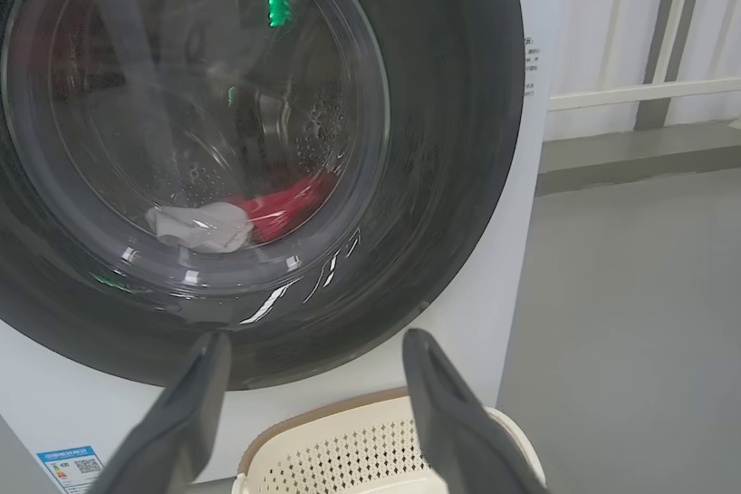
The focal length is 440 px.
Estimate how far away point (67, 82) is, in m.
0.380
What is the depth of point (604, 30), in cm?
128.3
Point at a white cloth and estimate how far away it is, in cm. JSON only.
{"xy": [208, 228], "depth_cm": 51.0}
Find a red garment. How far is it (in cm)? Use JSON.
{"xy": [284, 208], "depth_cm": 49.7}
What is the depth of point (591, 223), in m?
1.180
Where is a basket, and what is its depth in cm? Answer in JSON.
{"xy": [337, 493], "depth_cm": 60.7}
